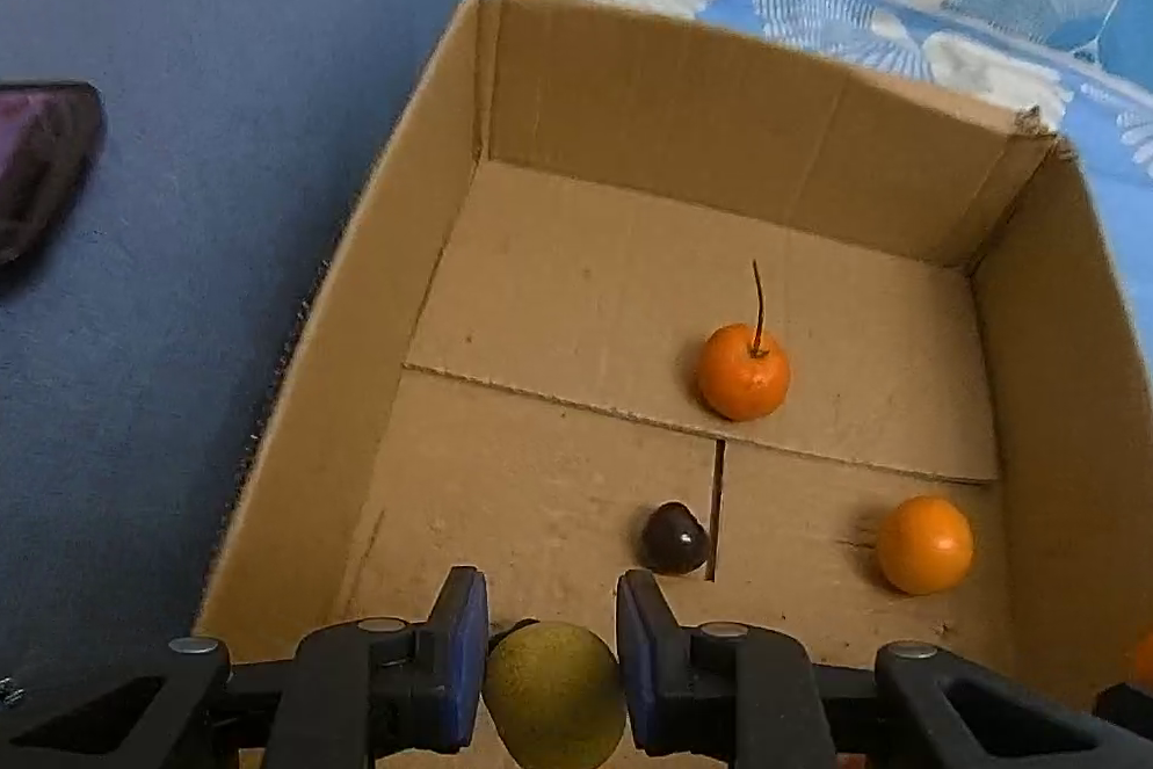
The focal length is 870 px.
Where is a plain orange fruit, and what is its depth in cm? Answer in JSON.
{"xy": [925, 545], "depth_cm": 29.9}
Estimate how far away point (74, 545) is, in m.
0.203
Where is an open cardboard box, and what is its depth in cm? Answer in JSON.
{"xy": [1092, 347], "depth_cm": 30.0}
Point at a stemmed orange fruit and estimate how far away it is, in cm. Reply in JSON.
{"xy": [742, 369], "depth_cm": 33.5}
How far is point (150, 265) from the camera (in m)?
0.239
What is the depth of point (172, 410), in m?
0.241
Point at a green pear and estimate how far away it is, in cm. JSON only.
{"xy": [558, 702], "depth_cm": 12.5}
